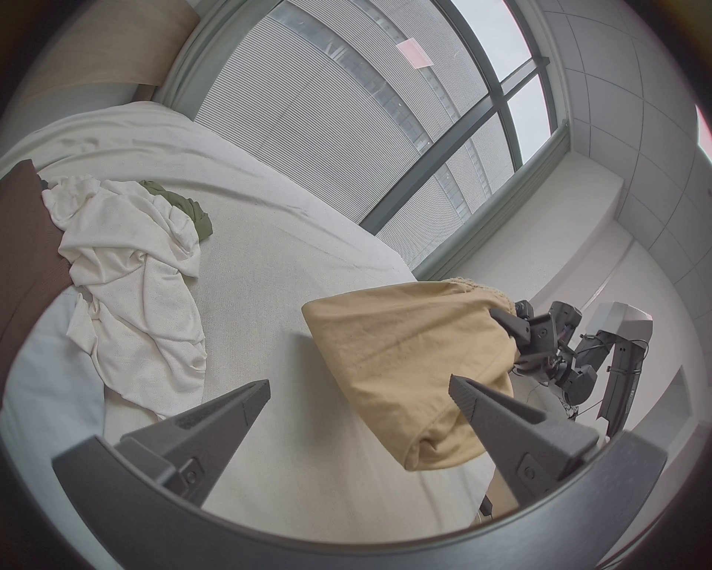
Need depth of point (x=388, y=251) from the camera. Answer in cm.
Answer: 137
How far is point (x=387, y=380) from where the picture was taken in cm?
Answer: 14
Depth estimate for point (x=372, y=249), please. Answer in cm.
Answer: 101
